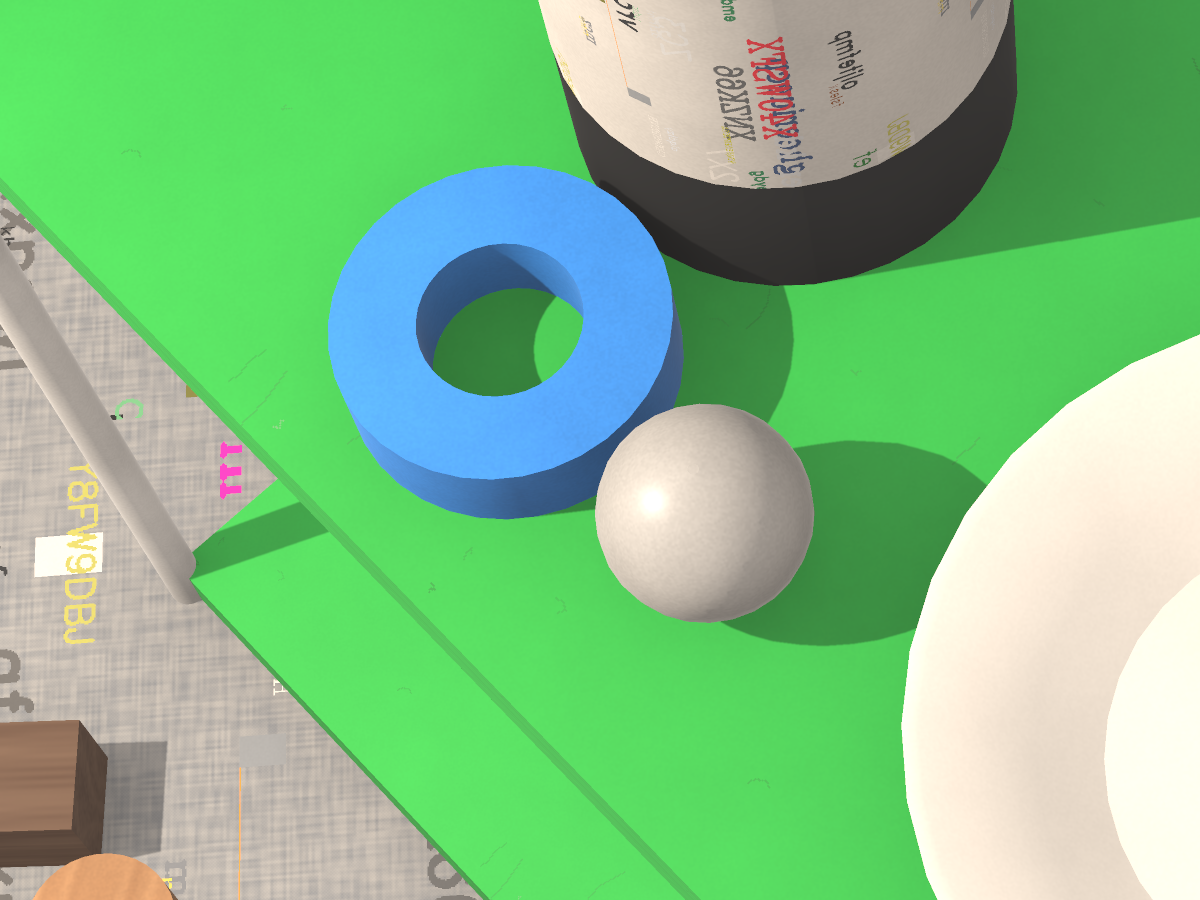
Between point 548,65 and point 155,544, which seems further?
point 155,544

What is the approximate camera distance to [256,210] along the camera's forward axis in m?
0.724

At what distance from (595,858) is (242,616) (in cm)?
12.6

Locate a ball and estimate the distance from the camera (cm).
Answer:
[704,513], 64.4 cm

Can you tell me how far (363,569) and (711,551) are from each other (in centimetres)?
39.8

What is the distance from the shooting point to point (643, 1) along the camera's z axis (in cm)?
61.4

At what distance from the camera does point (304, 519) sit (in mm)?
1042

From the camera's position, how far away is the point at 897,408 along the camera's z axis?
68.9 centimetres

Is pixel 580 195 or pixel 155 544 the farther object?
pixel 155 544

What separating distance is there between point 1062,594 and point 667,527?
74mm

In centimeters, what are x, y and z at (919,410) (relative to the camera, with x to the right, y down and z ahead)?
(6.0, -0.7, 68.8)

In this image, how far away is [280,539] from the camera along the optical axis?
1.040 meters

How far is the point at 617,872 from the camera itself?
3.238 ft

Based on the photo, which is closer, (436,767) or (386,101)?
(386,101)

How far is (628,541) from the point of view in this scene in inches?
25.60

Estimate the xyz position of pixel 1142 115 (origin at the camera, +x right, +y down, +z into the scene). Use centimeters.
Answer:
(10.5, -6.5, 70.8)

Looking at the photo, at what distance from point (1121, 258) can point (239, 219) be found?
174mm

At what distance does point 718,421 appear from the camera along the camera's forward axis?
65.3 cm
